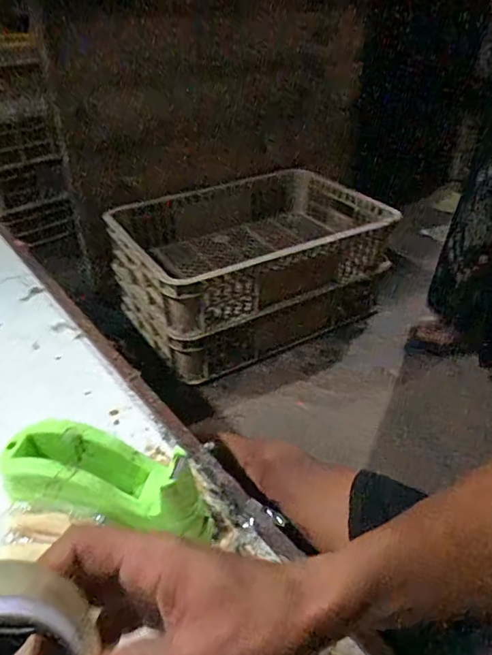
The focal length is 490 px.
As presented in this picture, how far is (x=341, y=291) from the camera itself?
1.214m

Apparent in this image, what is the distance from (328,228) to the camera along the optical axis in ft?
4.856

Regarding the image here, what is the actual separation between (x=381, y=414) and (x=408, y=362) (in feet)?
0.446

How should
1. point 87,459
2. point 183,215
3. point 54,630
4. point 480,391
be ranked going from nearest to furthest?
point 54,630 < point 87,459 < point 480,391 < point 183,215

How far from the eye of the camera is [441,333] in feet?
4.010

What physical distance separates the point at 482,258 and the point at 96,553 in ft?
3.152

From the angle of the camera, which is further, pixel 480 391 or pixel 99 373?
pixel 480 391

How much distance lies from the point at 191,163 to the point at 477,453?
918mm

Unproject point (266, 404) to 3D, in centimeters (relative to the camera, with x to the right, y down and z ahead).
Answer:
(4.5, 16.6, 106.5)

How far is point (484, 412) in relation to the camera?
1.063 metres

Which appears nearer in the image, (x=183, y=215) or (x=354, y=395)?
(x=354, y=395)

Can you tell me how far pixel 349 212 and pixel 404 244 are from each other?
0.228m

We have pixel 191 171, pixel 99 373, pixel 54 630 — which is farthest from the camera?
pixel 191 171

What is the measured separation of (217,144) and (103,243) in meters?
0.383

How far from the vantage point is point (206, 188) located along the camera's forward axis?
1.274m

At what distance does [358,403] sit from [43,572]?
0.959m

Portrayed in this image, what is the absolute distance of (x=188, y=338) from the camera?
40.68 inches

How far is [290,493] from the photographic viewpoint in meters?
0.612

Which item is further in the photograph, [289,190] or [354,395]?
[289,190]

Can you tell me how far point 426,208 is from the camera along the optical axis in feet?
3.650

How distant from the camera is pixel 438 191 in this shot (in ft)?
3.592

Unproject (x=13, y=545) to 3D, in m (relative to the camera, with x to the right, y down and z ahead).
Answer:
(-0.196, 0.184, 0.413)

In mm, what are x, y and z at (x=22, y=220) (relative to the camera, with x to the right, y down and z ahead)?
(-695, -331, 1526)
